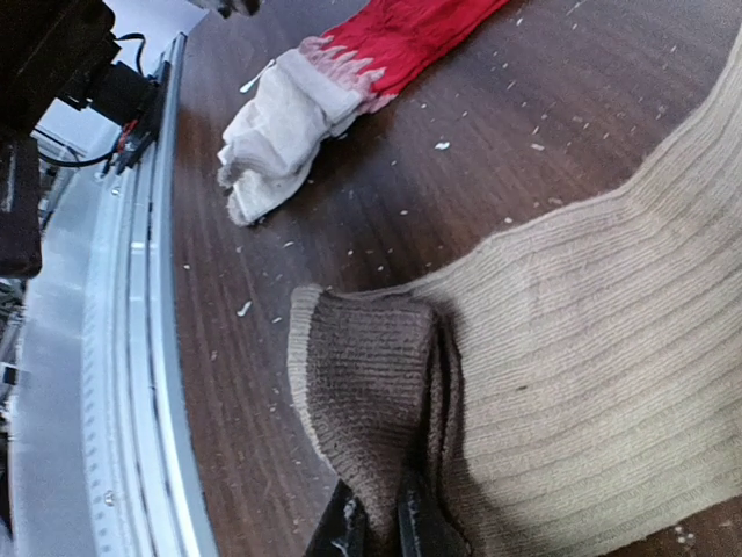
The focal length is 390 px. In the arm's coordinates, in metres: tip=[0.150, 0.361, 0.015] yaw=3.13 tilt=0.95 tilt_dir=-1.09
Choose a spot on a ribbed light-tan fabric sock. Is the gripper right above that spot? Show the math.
Ribbed light-tan fabric sock: pixel (596, 313)
Where the gripper would land: (401, 483)
Error right in the picture ≈ 0.057 m
Error up in the picture ≈ 0.038 m
Picture right, in the arm's axes = (cos(yaw), sin(yaw)) = (cos(3.13), sin(3.13)) = (-1.000, 0.012)
Picture up, in the arm's axes = (-sin(yaw), cos(yaw)) = (-0.012, -1.000)
Move = error right × picture right + error up × picture up = 0.057 × (-1.000, 0.012) + 0.038 × (-0.012, -1.000) = (-0.057, -0.037) m
Target = tip + move = (0.150, 0.361) + (-0.057, -0.037) = (0.093, 0.324) m
Length of the move = √((-0.057)² + (-0.037)²) = 0.068 m
Lined up (within 0.02 m)? 0.068 ≥ 0.02, so no
